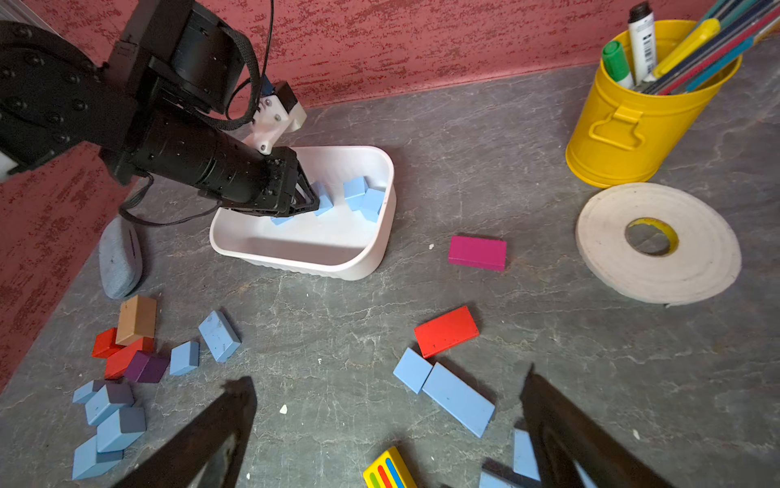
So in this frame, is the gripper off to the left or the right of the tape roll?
Left
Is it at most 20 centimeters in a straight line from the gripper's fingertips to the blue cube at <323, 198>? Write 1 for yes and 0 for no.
0
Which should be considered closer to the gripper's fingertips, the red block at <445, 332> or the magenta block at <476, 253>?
The red block
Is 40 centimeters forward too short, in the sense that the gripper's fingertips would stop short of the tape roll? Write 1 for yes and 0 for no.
0
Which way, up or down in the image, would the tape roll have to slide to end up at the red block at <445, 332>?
Down
